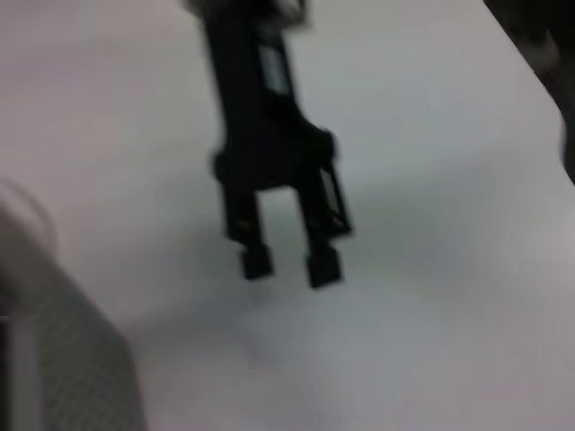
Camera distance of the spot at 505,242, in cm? That's 38.9 centimeters.
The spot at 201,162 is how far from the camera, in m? Somewhere near 0.483 meters.
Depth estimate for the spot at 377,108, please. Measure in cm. About 48.5 centimeters from the camera.
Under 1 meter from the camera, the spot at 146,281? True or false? true
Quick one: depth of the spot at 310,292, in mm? Roughly 389 millimeters.
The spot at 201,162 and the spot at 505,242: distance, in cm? ~25.6 centimeters
